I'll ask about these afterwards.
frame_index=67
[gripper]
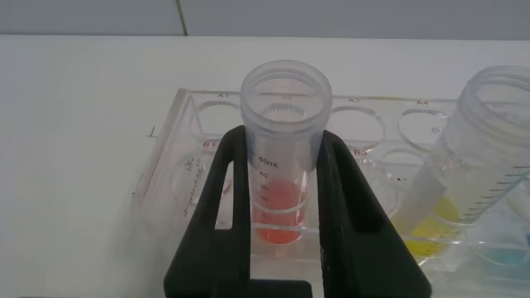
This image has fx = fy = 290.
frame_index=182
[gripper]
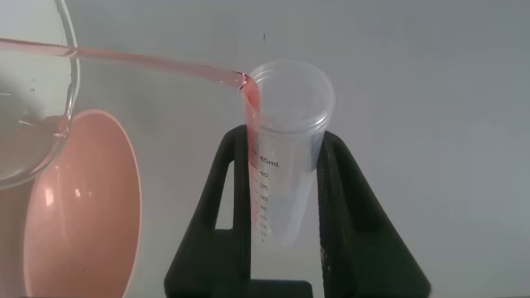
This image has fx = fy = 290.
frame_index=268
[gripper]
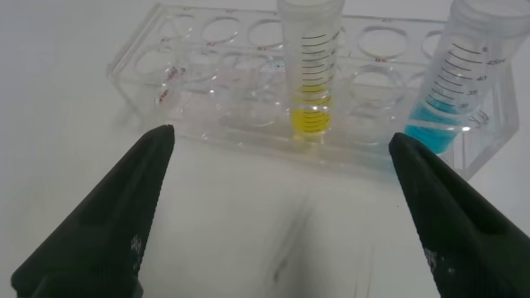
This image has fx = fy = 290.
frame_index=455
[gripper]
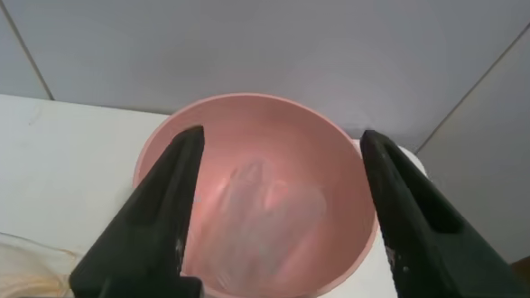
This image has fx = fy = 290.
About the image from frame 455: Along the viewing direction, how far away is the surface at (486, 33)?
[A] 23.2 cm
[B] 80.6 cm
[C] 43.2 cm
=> [A] 23.2 cm
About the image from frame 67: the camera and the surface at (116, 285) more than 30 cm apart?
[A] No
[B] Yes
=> [A] No
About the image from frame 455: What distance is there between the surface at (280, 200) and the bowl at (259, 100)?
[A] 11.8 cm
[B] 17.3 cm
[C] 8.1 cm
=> [C] 8.1 cm
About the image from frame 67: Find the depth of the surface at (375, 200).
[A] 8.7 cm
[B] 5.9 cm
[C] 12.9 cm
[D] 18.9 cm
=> [A] 8.7 cm
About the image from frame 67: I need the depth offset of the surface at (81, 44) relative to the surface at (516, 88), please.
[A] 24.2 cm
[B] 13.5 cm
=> [A] 24.2 cm
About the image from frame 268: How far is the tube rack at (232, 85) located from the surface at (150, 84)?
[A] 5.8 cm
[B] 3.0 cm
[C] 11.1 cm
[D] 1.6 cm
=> [C] 11.1 cm
